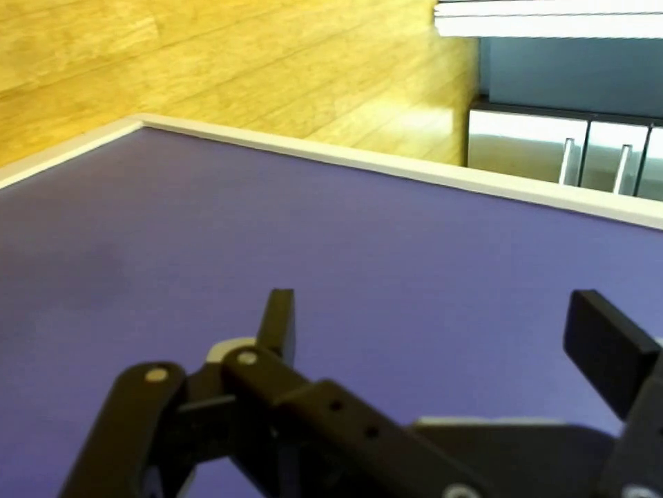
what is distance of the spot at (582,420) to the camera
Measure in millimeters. About 382 millimeters.
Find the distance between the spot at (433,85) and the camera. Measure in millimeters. About 2293 millimeters.
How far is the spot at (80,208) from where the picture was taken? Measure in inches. 33.1 inches.
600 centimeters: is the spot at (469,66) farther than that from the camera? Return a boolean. false
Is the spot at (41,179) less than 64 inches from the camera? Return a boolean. true
